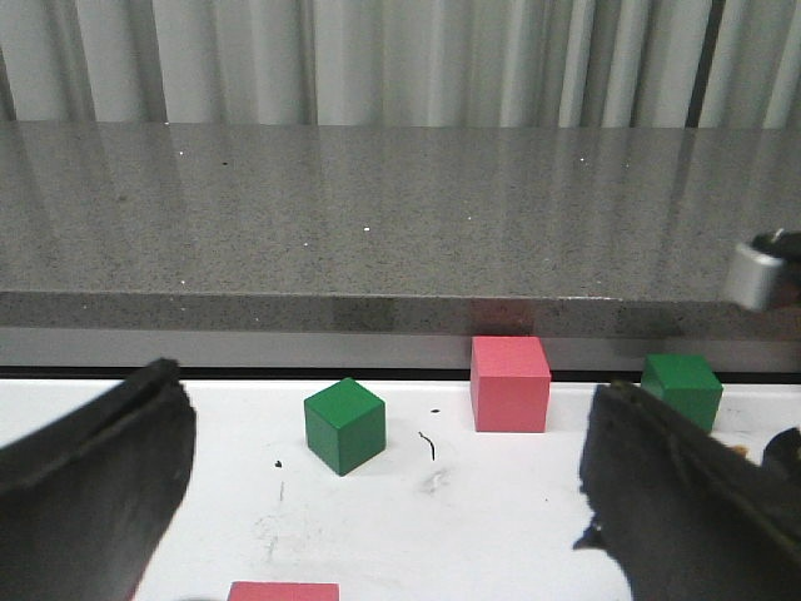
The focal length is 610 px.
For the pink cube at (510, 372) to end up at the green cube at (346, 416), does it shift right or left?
Left

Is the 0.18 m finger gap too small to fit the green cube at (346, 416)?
No

